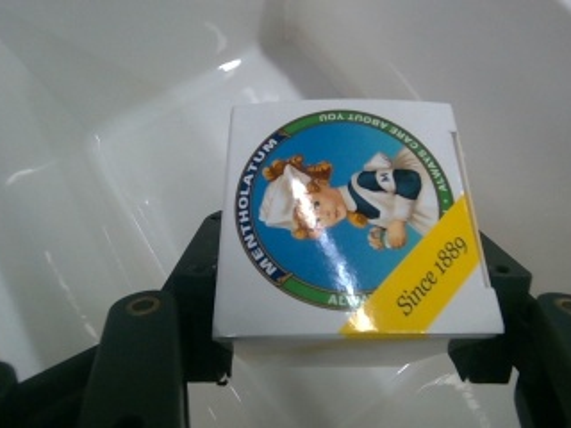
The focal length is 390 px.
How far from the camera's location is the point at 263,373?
20.1cm

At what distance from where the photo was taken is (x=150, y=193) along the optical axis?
0.233m

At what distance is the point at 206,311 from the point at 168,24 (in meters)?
0.197

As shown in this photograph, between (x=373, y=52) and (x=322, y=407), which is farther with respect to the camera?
(x=373, y=52)

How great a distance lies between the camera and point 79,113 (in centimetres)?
22.9

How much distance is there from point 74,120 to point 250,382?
178 millimetres

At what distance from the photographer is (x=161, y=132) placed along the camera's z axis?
24.6cm

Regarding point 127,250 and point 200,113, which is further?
point 200,113

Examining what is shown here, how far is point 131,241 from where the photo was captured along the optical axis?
0.735 feet

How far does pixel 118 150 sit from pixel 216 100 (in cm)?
6.9

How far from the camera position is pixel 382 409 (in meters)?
0.195

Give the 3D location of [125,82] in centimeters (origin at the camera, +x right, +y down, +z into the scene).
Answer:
(-9.5, -7.8, 23.3)

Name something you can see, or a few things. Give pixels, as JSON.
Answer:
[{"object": "small white Mentholatum box", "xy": [352, 218]}, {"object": "white plastic tub", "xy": [54, 179]}]

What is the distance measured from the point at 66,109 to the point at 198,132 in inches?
2.89

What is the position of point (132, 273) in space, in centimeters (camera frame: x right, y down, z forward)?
(-8.5, 3.3, 21.8)

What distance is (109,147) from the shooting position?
243 millimetres

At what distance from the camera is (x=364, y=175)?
7.4cm
